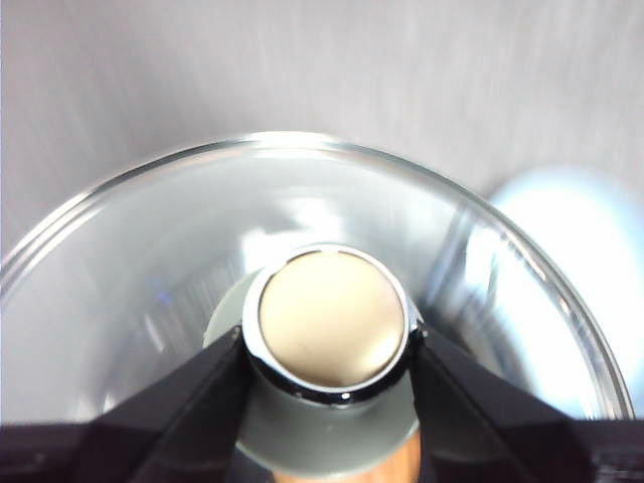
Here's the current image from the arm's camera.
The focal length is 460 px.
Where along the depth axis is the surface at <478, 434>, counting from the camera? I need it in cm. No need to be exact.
8
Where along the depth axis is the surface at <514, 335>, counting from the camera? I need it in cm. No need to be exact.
18
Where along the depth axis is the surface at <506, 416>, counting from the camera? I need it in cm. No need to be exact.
8
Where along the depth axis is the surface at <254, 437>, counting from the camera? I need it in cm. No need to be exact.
11
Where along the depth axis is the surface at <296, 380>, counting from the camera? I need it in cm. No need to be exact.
9
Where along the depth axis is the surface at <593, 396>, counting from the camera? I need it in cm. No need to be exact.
17
